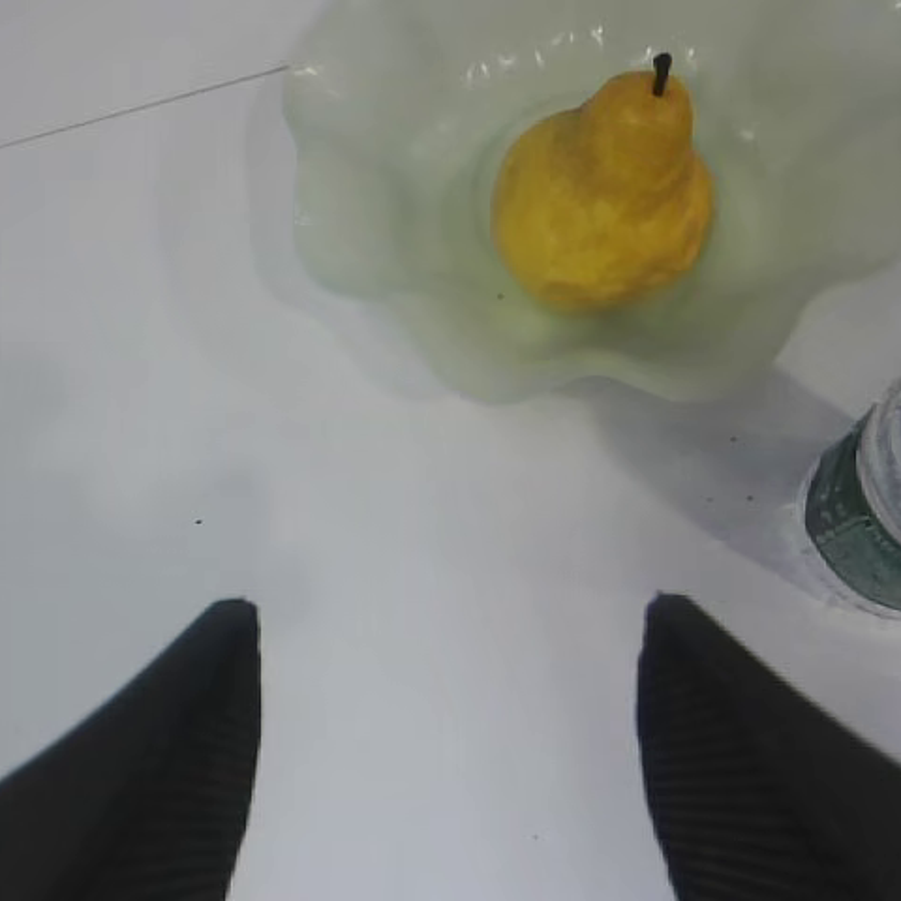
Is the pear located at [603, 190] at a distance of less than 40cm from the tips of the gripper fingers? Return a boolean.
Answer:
True
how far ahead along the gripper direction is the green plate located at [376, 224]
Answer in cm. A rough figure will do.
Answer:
25cm.
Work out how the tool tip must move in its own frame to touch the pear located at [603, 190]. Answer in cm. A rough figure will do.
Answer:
5cm to the right, 4cm up, 19cm forward.
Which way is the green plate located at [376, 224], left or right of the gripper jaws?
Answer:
Left.
